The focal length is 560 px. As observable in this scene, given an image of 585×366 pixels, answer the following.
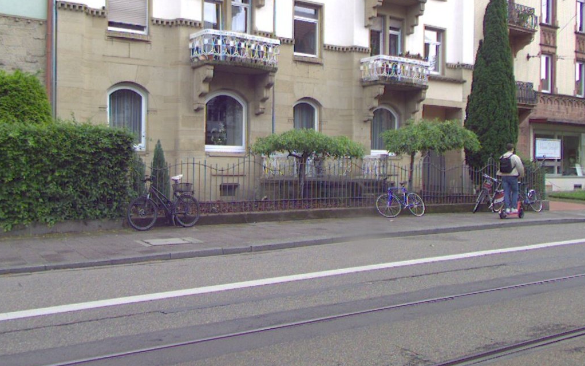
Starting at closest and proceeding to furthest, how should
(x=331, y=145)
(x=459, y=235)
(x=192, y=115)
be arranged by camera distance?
(x=459, y=235)
(x=331, y=145)
(x=192, y=115)

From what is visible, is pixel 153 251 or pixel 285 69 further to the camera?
pixel 285 69

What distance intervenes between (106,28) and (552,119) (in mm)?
25379

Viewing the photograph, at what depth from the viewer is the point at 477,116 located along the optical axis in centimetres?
2007

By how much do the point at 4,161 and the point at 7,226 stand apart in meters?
1.15

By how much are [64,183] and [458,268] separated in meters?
7.05

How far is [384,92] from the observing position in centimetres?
2416

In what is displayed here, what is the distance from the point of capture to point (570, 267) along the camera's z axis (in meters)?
8.84

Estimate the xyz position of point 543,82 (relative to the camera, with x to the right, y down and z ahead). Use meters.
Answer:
(13.43, -5.28, 32.70)

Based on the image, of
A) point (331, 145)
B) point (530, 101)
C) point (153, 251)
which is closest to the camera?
point (153, 251)

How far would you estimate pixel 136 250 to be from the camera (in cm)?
868

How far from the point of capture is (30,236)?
30.7 ft

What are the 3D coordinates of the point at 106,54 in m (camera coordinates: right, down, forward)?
(-5.79, -3.84, 16.79)

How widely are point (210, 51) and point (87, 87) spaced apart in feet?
14.3

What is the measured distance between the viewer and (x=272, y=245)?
33.1 feet

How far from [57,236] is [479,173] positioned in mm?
15073

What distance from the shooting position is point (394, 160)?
2458 centimetres

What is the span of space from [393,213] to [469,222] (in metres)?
1.78

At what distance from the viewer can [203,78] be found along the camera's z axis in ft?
59.0

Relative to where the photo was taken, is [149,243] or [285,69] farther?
[285,69]

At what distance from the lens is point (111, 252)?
27.7ft

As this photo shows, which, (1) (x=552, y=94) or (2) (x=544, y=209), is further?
(1) (x=552, y=94)

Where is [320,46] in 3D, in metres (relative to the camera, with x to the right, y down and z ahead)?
(1.07, -5.17, 22.36)
